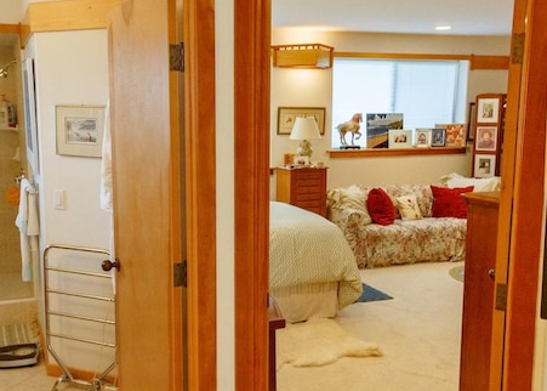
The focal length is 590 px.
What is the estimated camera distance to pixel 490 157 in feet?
25.2

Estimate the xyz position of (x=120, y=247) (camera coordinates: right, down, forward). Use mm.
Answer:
(-686, 231, 2623)

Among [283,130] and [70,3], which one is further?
[283,130]

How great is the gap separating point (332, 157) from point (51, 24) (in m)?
4.51

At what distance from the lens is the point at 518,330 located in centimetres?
185

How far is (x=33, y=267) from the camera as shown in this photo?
172 inches

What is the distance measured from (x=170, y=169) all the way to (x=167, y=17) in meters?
0.52

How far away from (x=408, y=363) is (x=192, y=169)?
2.54 meters

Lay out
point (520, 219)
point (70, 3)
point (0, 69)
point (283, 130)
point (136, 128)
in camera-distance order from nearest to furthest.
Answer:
point (520, 219)
point (136, 128)
point (70, 3)
point (0, 69)
point (283, 130)

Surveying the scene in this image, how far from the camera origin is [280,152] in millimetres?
7113

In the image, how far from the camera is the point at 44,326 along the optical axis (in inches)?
149

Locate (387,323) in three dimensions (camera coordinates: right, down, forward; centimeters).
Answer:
(89, 100, 465)

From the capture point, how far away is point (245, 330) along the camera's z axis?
2108 mm

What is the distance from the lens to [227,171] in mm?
2021

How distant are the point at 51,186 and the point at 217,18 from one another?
1983mm

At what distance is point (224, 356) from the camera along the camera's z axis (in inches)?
82.9

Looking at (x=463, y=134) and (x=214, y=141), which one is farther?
(x=463, y=134)

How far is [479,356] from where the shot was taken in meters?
2.94

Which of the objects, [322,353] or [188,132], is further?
[322,353]

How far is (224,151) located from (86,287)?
191 centimetres

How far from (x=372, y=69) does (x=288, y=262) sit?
4.04 metres

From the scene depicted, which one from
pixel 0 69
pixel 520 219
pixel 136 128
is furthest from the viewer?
pixel 0 69

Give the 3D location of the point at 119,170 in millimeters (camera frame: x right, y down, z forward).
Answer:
(-678, -109, 2583)
